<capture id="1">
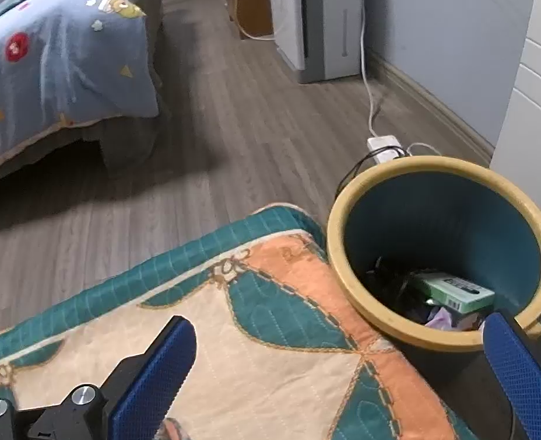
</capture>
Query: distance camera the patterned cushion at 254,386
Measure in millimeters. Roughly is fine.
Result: 296
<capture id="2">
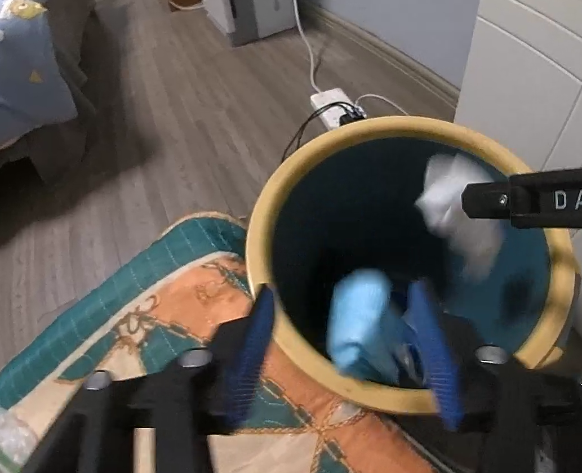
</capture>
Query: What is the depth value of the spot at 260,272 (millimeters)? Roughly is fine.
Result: 244
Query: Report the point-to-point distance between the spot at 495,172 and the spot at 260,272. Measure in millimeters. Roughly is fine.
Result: 229
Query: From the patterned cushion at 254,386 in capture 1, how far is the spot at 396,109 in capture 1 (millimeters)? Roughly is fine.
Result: 950
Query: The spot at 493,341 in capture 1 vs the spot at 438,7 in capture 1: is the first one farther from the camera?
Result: no
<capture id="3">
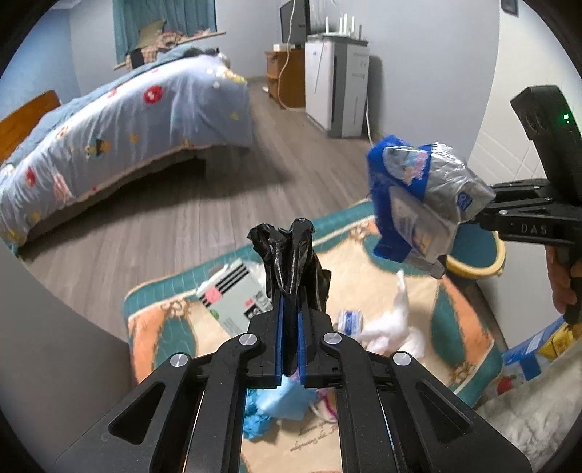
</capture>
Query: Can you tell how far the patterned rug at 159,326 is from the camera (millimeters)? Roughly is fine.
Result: 277
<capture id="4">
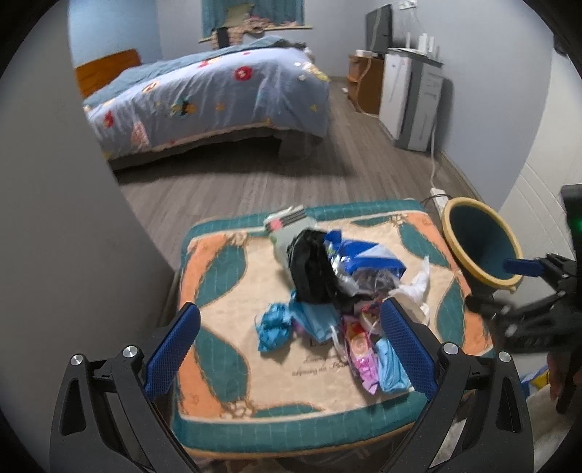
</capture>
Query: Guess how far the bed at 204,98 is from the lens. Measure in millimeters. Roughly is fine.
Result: 793
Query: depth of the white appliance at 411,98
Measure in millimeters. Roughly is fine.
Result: 909
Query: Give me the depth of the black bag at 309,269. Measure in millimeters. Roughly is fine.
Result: 273
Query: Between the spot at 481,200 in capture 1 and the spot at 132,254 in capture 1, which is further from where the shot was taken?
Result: spot at 132,254 in capture 1
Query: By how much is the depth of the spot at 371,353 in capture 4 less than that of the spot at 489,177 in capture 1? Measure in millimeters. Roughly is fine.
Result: 134
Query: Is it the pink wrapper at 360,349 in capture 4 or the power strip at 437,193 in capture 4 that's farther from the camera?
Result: power strip
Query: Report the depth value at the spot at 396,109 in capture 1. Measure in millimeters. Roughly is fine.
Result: 1011
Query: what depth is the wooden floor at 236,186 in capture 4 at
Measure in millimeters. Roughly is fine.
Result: 928
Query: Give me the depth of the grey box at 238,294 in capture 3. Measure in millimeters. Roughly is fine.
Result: 256
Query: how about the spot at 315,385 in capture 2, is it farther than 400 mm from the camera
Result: no
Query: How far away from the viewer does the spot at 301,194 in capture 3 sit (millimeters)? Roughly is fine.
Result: 836
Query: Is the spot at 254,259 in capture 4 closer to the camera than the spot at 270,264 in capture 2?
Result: no
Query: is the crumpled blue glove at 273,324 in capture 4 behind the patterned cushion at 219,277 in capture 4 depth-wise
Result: no
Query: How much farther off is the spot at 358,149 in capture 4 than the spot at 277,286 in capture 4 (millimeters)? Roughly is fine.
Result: 726
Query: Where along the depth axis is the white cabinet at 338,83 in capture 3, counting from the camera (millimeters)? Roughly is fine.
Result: 929
